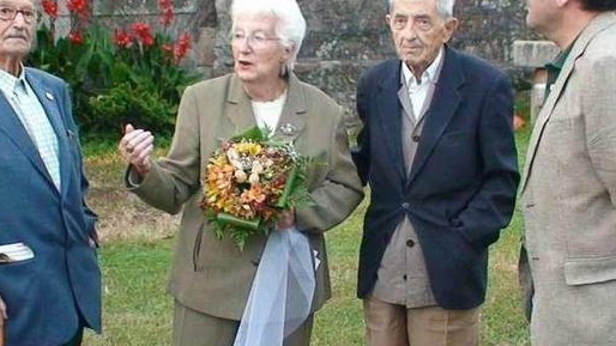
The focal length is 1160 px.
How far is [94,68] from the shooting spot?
1225cm

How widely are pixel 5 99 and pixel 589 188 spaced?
1.85m

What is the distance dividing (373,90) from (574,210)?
4.32ft

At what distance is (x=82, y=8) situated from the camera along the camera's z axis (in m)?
11.6

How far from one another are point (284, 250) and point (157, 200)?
0.47 meters

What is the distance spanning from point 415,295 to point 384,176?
1.47 feet

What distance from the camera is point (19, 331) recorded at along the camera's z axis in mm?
3669

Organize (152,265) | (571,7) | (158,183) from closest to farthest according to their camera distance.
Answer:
(571,7) → (158,183) → (152,265)

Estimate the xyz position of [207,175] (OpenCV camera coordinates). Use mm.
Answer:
(-333, 8, 3869)

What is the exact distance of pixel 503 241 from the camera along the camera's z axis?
826 cm

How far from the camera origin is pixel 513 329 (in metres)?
6.39

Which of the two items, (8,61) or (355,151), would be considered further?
(355,151)

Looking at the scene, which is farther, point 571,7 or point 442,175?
point 442,175

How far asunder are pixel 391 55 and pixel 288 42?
872cm

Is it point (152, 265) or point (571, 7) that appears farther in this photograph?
point (152, 265)

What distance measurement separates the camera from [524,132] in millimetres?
11699

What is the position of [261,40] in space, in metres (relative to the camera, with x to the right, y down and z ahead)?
(-0.16, -0.45, 3.95)

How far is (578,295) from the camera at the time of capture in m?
3.22

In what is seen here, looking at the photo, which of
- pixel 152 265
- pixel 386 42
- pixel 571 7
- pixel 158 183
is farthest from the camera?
pixel 386 42

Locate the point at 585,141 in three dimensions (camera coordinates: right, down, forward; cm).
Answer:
(75, -8, 316)

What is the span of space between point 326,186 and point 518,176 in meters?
0.69

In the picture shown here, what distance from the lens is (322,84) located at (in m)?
12.3

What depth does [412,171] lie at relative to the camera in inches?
165
